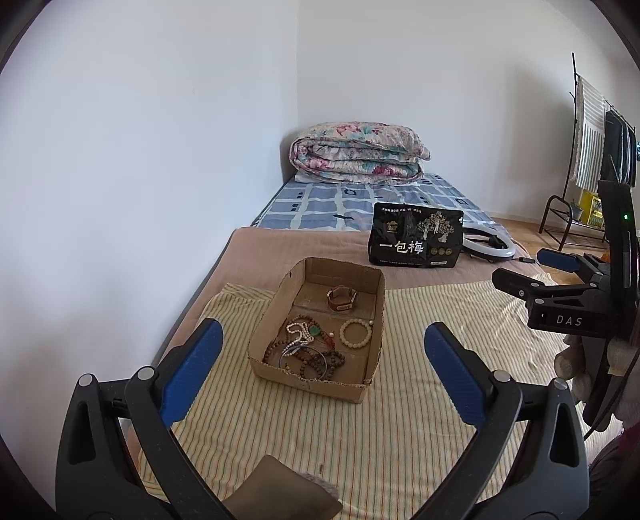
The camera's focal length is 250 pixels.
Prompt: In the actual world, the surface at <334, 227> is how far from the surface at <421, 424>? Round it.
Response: About 63cm

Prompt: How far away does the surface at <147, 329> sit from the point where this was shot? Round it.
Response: About 33cm

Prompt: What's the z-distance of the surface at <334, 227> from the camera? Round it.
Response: About 79cm

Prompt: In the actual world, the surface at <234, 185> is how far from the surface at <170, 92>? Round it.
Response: About 38cm

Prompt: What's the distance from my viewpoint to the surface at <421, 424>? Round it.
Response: About 26cm

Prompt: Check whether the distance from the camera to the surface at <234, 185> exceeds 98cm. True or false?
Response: False

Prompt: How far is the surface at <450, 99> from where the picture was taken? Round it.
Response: About 134cm

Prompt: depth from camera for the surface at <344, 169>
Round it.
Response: About 122cm

